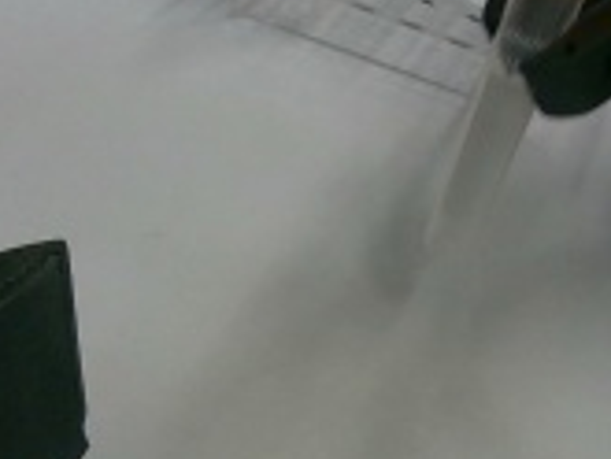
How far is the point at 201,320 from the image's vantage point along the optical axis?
27.6cm

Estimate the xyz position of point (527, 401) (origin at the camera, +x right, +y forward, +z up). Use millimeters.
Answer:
(75, 262, -58)

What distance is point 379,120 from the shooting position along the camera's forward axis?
0.358 meters

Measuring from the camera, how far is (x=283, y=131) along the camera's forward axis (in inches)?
13.68

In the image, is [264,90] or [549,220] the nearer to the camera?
[549,220]

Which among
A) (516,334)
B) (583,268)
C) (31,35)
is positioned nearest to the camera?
(516,334)

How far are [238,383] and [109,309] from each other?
0.171 ft

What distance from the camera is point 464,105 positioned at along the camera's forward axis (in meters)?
0.370

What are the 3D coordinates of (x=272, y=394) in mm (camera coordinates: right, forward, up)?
(-10, 258, -53)

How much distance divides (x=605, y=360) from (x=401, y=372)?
0.075 m

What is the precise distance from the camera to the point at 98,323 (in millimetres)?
273

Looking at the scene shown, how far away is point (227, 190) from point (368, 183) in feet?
0.187

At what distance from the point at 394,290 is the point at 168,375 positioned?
0.085 meters

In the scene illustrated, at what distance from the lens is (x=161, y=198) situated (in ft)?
1.031

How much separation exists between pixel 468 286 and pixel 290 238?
6.9cm

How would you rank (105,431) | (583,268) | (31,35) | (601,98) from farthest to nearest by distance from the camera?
(31,35), (583,268), (105,431), (601,98)

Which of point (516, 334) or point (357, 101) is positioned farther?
point (357, 101)

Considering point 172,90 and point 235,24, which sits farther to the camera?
point 235,24

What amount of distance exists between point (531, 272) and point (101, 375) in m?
0.159

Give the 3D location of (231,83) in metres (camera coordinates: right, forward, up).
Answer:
(-0.032, 0.367, 0.065)

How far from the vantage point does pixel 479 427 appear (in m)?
0.255

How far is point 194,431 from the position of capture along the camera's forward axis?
0.813 ft

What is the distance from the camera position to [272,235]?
12.03 inches
